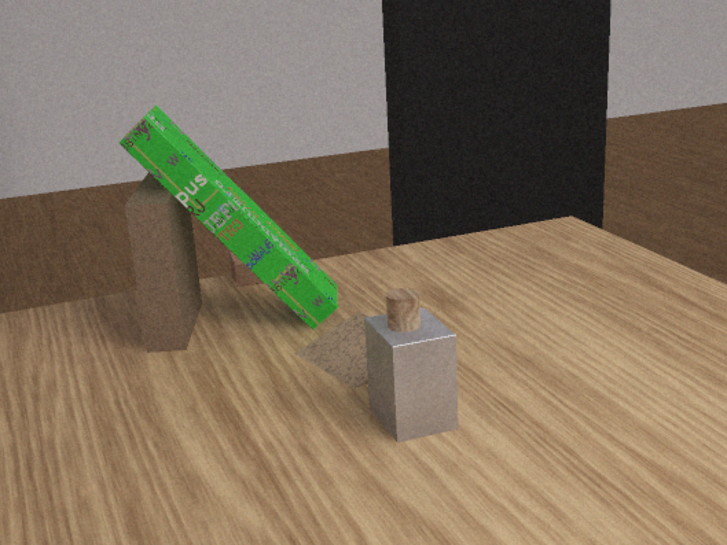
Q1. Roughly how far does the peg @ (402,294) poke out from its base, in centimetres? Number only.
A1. 2.5

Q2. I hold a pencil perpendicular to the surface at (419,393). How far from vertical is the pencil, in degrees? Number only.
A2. 90

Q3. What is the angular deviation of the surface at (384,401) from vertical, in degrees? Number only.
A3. 0

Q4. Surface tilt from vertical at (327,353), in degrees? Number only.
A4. 73

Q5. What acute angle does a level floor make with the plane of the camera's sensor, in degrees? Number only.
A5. 71

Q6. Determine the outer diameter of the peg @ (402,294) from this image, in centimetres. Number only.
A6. 2.4

